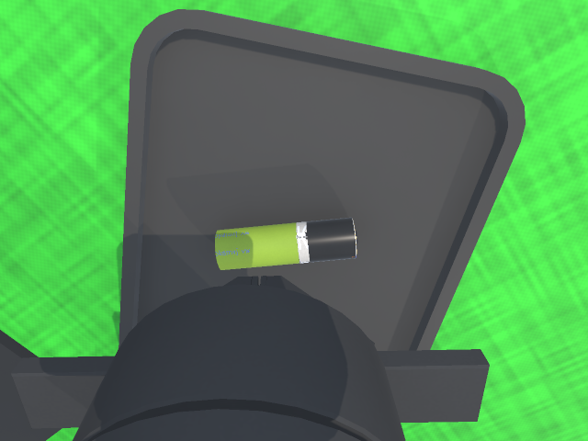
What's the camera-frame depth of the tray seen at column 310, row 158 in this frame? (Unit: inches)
roughly 8.6 inches

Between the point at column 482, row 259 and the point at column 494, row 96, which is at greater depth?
the point at column 482, row 259

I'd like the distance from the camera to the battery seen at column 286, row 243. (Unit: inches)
roughly 8.5 inches

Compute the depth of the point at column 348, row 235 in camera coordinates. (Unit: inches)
roughly 8.4 inches

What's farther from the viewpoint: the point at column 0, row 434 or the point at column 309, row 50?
the point at column 0, row 434

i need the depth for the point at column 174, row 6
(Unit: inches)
roughly 7.5 inches

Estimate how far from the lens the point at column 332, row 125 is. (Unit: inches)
roughly 8.3 inches

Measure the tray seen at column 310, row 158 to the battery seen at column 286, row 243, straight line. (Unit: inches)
roughly 1.7 inches

